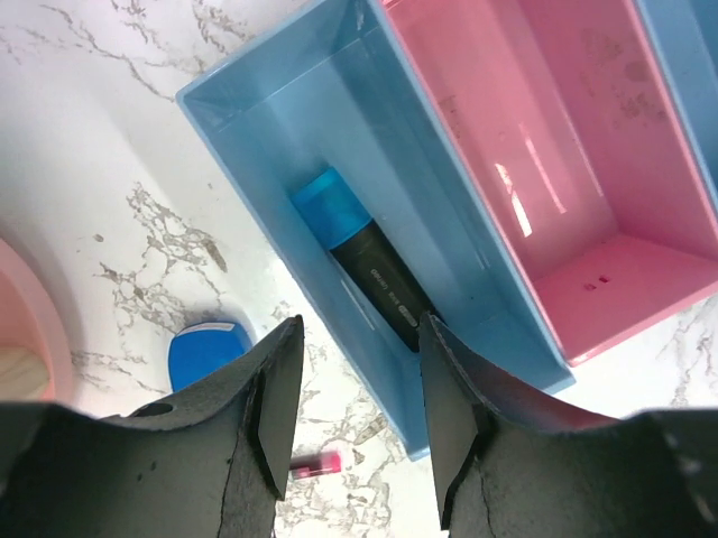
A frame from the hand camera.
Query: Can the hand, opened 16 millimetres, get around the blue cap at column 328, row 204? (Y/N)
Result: N.
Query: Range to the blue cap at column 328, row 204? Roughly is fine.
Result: Roughly 210 millimetres.
